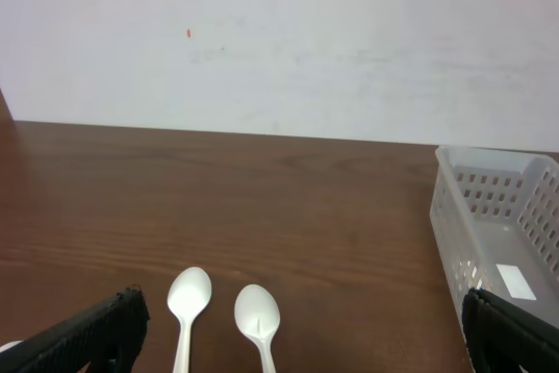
is the robot hand on the right or left of the spoon located at (255, 307) in this shot?
Options: left | right
Answer:
right
Across the image, toward the white container located at (517, 217), which way does the spoon located at (255, 307) need to go? Left or right?
Options: left | right
Answer:
right
If the robot picked up the spoon located at (255, 307) and carried it over to the white container located at (517, 217), would it move up or down in the image?
Options: up | down
Answer:
up
